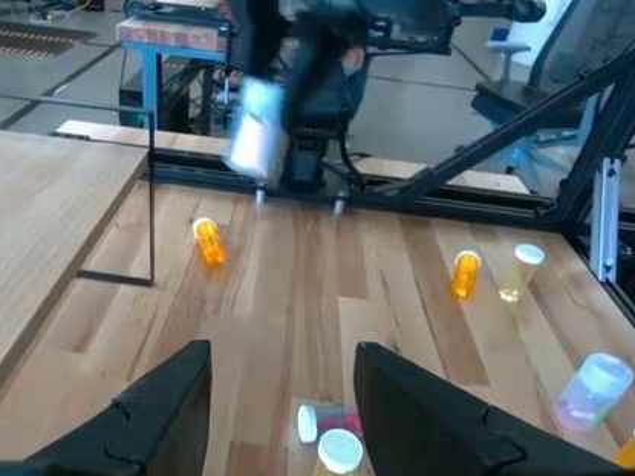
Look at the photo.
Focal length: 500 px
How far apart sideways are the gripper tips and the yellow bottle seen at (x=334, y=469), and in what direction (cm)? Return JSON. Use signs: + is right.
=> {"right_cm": 4.2}
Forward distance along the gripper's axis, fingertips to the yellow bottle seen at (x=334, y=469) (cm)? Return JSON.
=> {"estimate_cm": 14.3}
